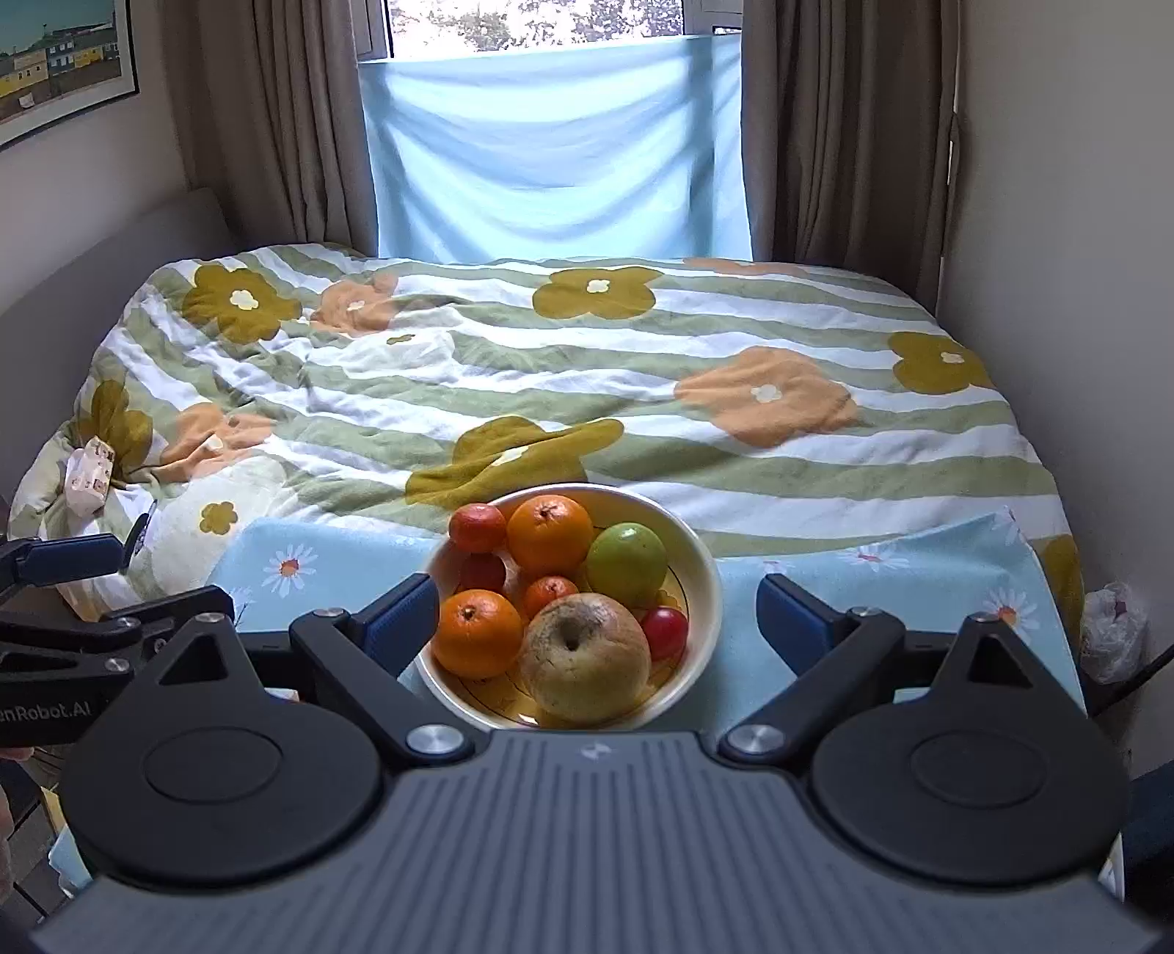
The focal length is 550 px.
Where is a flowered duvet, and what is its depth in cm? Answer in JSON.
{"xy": [797, 409], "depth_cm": 79.7}
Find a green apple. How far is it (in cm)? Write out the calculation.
Position in the image: (625, 558)
Endpoints: (591, 548), (664, 577)
Size in the image = √((664 - 591)² + (577 - 548)²) = 79 px
True size ≈ 5.0 cm
Distance from the camera = focal length · true size / size in the image = 550 · 5.0 / 79 = 34.8 cm
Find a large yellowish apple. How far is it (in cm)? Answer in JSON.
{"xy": [585, 664], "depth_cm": 26.3}
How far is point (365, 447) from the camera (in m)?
0.823
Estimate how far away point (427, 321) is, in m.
1.093
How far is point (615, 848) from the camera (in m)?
0.041
